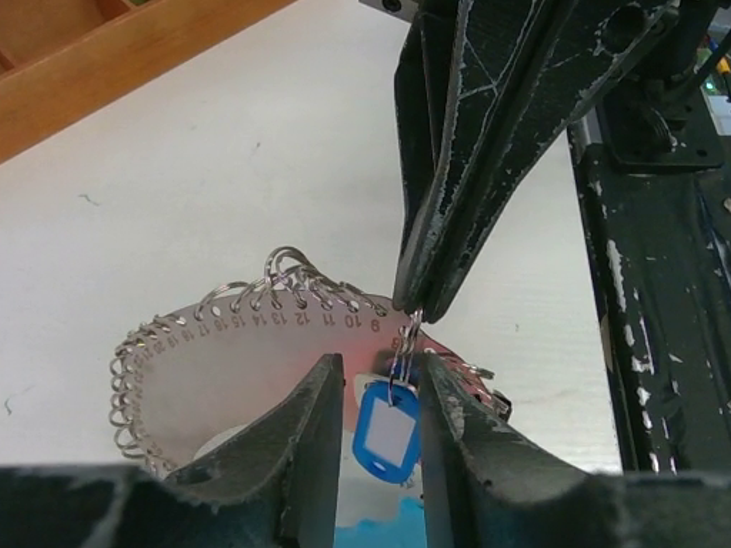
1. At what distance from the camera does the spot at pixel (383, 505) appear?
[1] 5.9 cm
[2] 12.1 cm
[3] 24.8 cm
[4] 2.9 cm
3
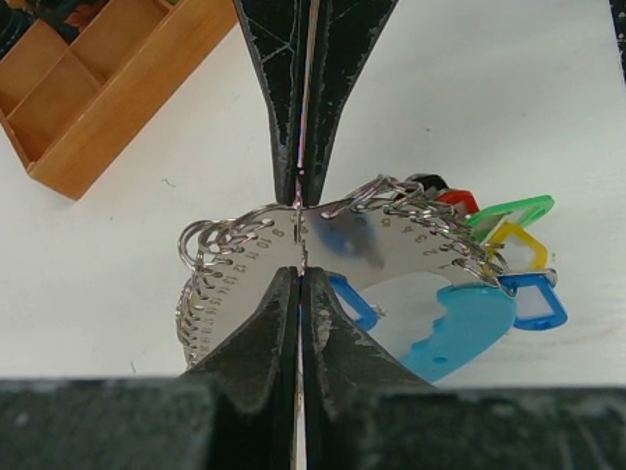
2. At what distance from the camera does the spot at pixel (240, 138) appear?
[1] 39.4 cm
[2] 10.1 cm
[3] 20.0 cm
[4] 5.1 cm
1
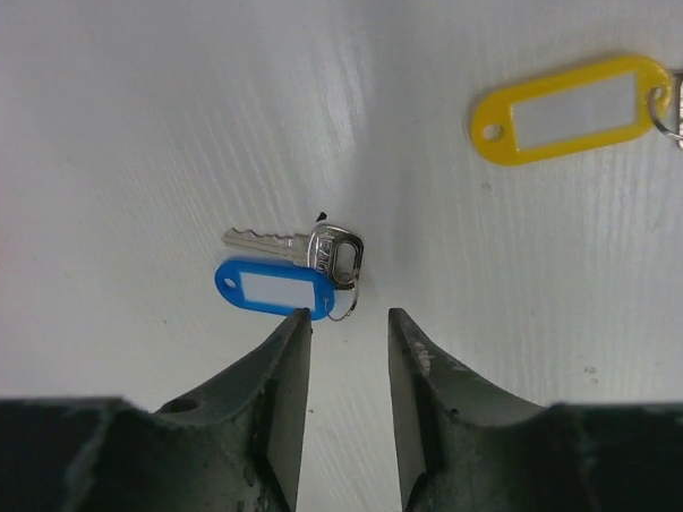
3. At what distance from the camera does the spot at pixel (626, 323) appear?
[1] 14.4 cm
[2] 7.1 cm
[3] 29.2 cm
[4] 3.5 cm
1
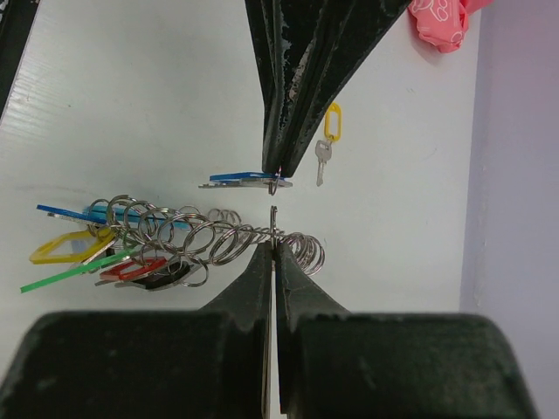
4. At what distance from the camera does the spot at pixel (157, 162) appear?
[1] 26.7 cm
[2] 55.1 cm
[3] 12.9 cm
1
